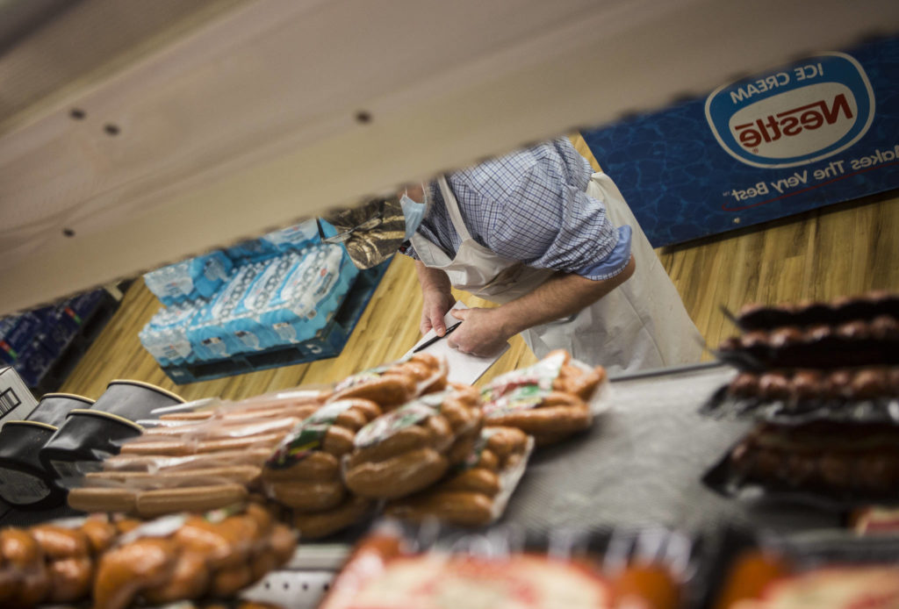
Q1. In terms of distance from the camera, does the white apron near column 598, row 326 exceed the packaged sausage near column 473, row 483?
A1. Yep.

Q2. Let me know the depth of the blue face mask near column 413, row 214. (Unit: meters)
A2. 2.163 meters.

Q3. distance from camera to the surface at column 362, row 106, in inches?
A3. 43.0 inches.

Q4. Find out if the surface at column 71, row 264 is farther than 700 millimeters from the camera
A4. Yep.

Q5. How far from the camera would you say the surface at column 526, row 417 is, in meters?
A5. 1.521 meters.

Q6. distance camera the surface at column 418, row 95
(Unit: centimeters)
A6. 107.9 centimeters.

